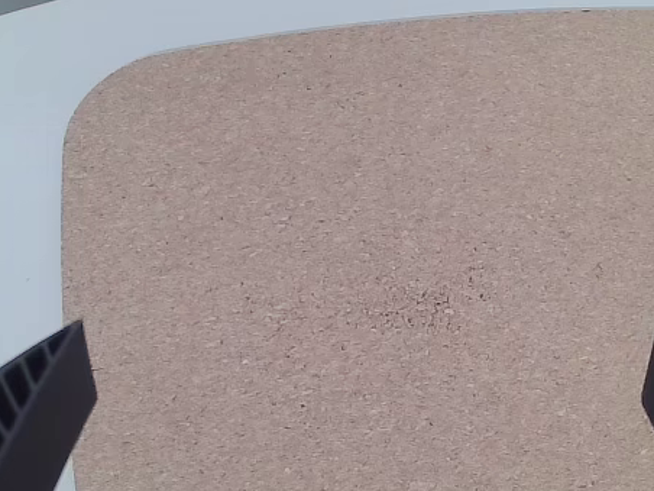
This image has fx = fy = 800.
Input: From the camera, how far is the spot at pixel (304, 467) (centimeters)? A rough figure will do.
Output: 25 cm
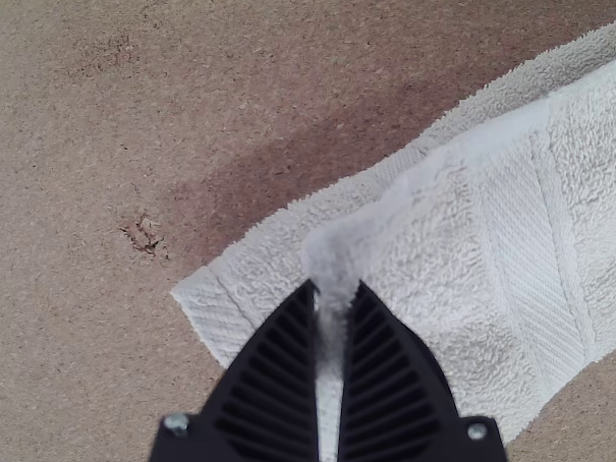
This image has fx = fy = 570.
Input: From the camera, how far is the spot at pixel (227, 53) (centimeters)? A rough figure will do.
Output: 19 cm
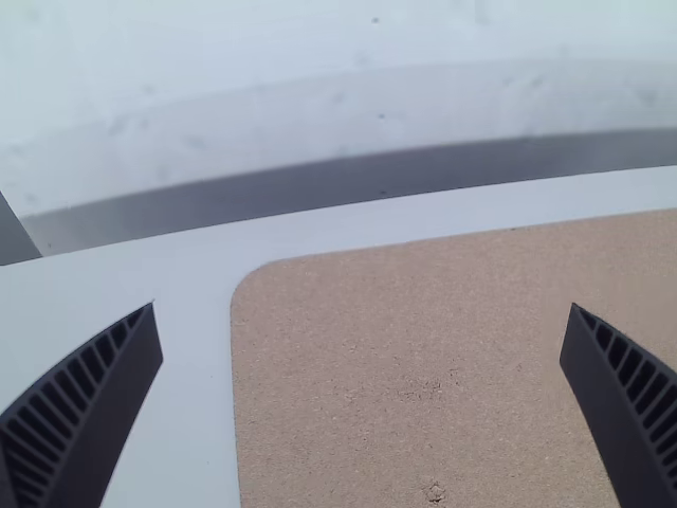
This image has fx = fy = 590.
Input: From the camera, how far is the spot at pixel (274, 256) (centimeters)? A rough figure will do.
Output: 43 cm
